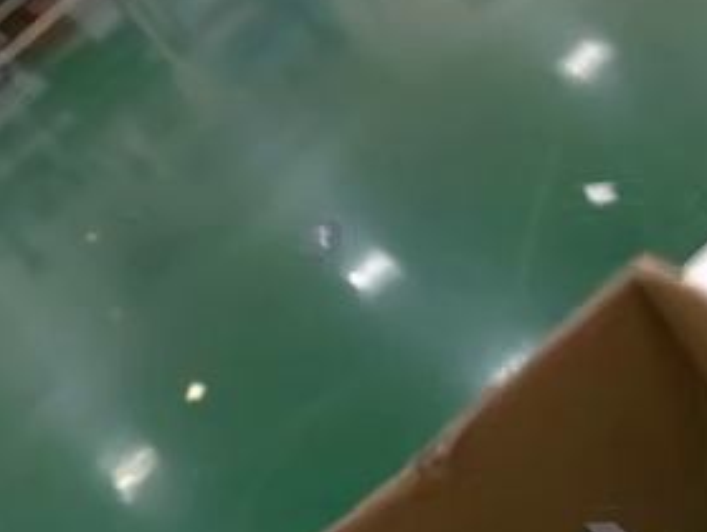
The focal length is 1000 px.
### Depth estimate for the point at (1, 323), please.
3.354 metres

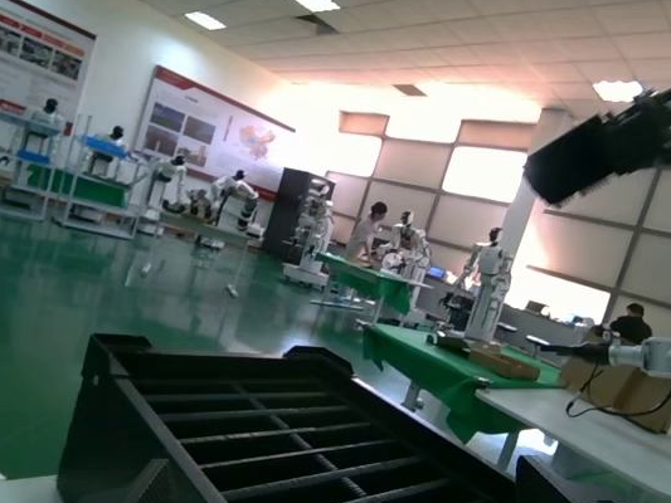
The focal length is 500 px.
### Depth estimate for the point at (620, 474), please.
1.266 metres

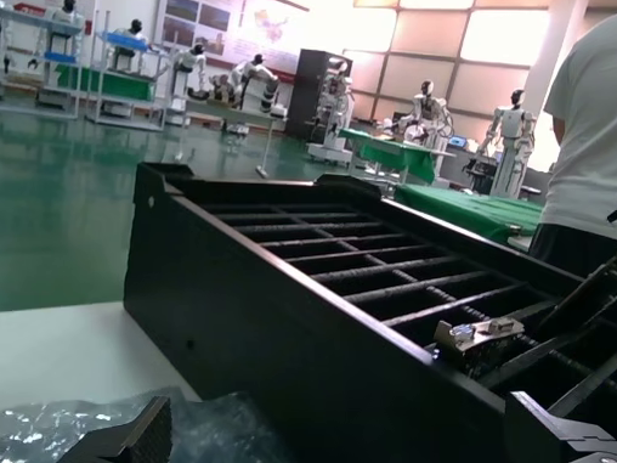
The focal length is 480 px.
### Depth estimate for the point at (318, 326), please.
0.286 metres

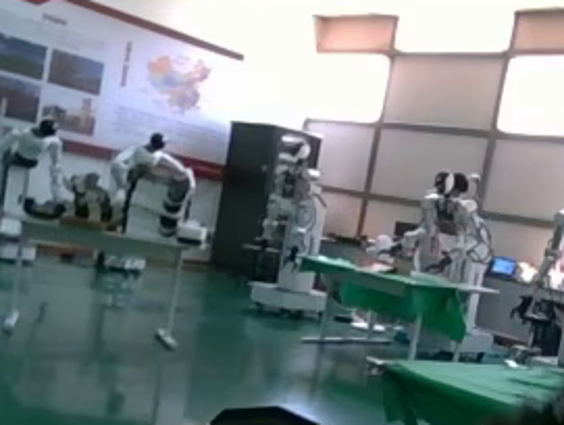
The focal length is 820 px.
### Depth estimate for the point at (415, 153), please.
8.108 metres

